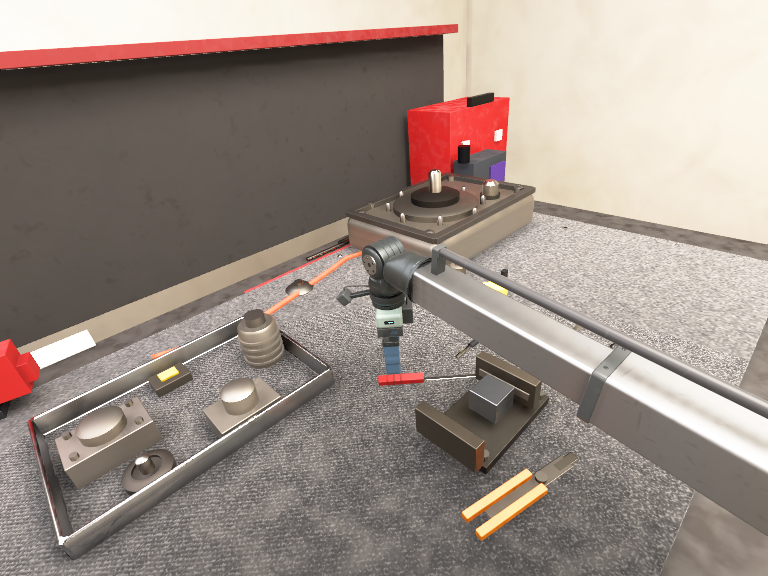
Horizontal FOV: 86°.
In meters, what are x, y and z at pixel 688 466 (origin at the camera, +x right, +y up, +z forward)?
(0.308, -0.181, 0.418)

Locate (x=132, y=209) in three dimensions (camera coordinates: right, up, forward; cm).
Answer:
(-81.7, 25.5, 134.1)

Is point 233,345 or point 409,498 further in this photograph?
point 233,345

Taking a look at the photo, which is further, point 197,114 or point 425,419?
point 197,114

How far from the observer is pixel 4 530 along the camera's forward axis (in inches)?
27.15

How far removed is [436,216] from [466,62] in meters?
3.022

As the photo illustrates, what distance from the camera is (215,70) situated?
138.3 cm

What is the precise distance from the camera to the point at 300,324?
114.3 cm

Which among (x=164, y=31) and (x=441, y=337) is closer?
(x=441, y=337)

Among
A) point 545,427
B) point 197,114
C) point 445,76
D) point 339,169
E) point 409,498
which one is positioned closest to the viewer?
point 409,498

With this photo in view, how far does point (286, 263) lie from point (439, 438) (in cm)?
98.3

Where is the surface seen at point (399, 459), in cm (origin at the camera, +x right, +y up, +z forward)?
(2.8, -31.0, 74.5)

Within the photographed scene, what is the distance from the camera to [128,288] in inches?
55.42

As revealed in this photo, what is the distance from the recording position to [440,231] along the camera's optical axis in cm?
126.6

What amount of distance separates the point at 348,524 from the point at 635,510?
44.3 cm

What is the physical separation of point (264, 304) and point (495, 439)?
2.593 feet

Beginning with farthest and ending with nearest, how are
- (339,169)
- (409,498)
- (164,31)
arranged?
(164,31) > (339,169) > (409,498)

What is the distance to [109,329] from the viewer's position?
236.2 cm

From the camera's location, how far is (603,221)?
1.598 metres

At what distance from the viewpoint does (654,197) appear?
121.60 inches

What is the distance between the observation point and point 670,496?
2.123 ft

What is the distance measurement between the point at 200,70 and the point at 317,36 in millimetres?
428

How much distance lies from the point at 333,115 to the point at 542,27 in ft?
7.801
